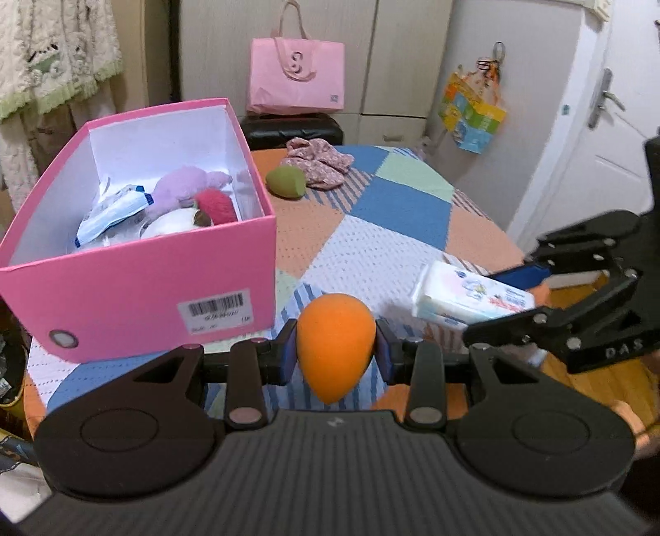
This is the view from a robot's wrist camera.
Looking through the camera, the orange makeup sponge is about 13 cm away.
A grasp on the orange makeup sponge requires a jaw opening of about 3 cm.
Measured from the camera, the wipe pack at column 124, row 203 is 23 cm away.
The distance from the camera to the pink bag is 89 cm.
